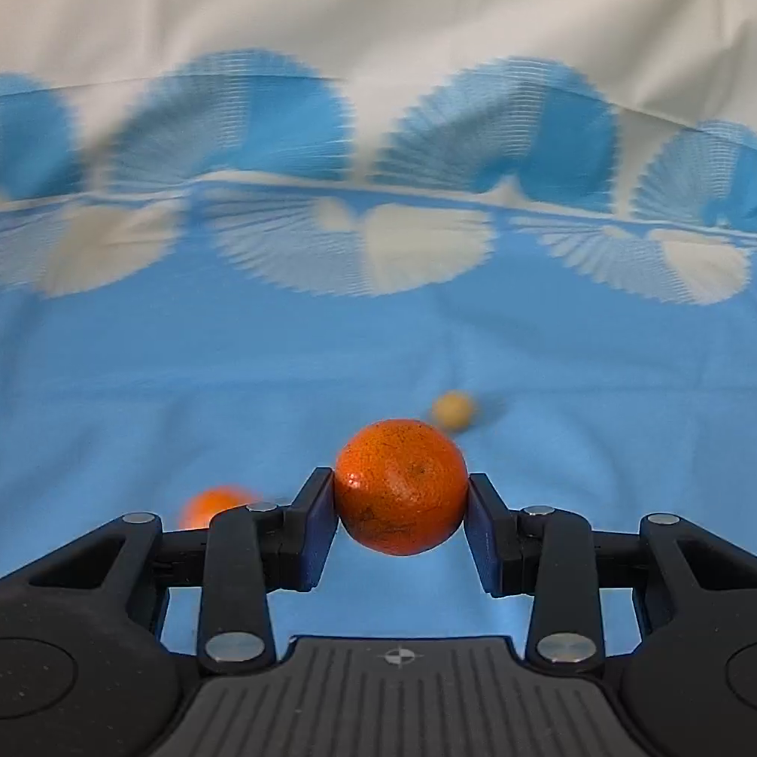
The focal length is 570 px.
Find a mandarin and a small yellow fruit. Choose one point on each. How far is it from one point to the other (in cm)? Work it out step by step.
Mandarin: pixel (399, 484), depth ≈ 12.1 cm
Small yellow fruit: pixel (452, 410), depth ≈ 33.0 cm
Gap in the image plane ≈ 3.0 cm
Depth gap = 33.0 − 12.1 = 20.9 cm
Distance = √(gap in the image plane² + depth gap²) = √(3.0² + 20.9²) = 21.1 cm
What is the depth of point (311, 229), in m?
0.51
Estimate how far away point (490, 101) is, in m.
0.48
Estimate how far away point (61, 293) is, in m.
0.41
